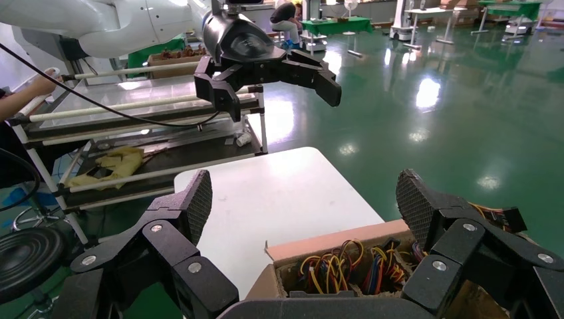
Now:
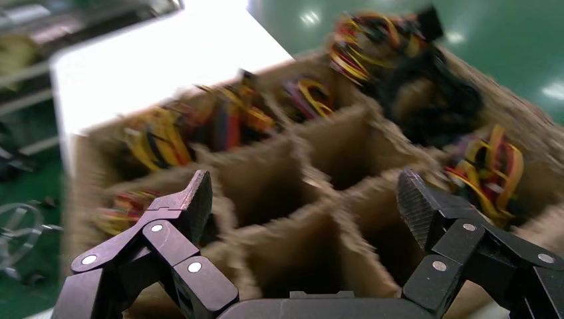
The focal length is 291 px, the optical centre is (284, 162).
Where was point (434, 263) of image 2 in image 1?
on the gripper
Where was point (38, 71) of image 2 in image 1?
[142, 177]
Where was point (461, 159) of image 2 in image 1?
out of view
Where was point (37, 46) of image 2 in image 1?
[143, 155]
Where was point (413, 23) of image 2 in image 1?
[502, 215]
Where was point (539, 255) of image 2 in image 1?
on the gripper
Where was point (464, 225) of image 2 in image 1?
on the gripper
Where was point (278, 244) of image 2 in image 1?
out of view
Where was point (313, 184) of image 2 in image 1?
out of view
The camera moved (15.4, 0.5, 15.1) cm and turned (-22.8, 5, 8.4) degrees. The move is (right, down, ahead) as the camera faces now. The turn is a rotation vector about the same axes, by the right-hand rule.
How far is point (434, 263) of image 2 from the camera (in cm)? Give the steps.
In image 1: it moves with the camera, so can't triangulate
Depth ≈ 8.1 cm
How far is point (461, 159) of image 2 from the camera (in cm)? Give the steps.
In image 1: out of view, so can't triangulate
Depth ≈ 26.7 cm
